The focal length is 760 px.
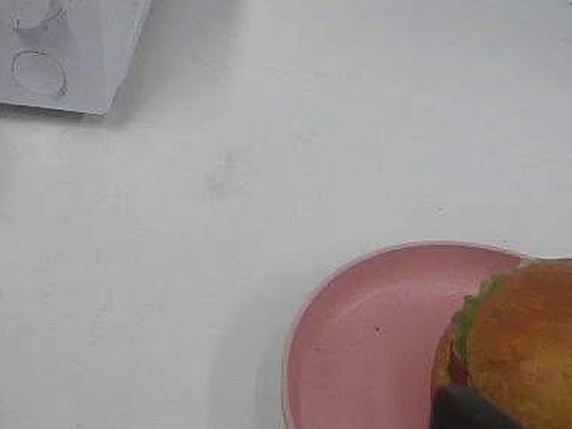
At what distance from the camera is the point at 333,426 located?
379 millimetres

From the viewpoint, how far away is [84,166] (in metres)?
0.503

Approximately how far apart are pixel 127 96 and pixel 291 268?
0.198 m

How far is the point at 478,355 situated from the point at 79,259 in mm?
235

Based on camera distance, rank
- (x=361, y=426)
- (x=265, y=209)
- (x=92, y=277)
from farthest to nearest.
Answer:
(x=265, y=209), (x=92, y=277), (x=361, y=426)

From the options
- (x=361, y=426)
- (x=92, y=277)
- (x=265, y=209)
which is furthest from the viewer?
(x=265, y=209)

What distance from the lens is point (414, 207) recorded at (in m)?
0.505

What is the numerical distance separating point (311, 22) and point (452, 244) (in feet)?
0.916

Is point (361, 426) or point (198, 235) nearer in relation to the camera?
point (361, 426)

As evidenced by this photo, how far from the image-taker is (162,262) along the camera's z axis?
1.479ft

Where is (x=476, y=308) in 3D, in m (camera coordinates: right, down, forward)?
(0.086, 0.043, 0.355)

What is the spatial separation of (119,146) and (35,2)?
0.377ft

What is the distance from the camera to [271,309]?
435 mm

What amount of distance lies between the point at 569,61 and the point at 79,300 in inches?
17.29

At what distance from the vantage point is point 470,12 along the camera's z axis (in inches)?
26.77

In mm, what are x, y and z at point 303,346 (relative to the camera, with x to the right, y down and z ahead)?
(9, 69, 400)

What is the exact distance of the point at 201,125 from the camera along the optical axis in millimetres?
543

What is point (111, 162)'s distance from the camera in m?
0.509

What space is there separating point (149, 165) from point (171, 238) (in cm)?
6.9

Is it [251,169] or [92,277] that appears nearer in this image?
[92,277]

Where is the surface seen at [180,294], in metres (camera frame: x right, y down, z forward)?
(-0.061, 0.046, 0.435)

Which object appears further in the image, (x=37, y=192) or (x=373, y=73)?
(x=373, y=73)

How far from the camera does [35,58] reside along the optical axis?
48.8 centimetres
